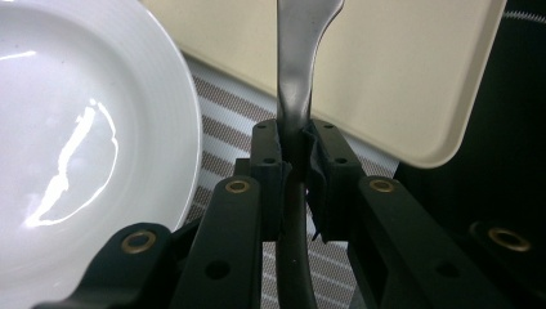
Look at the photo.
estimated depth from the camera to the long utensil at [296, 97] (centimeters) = 10.7
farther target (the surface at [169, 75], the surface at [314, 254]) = surface at [314, 254]
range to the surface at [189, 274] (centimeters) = 5.0
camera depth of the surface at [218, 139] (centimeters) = 19.3
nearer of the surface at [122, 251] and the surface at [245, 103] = surface at [122, 251]
